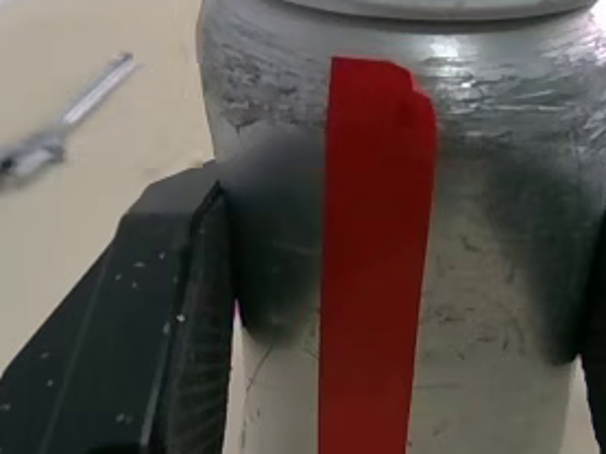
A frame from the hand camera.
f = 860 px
Q: Do you think pixel <301, 369> or pixel <62, 378> is closer to the camera? Tell me briefly.
A: It looks like pixel <62, 378> is nearer.
Q: What is the depth value of pixel <295, 234>? Tell me briefly.
A: It's roughly 7.9 cm from the lens.
Q: How far off is pixel <565, 372> from whoever took this picture? Tell me briefly.
A: It's 9.2 cm away.
Q: How far from the camera would you say pixel <519, 121> is? Tell me briefly.
A: It's about 6.9 cm away.
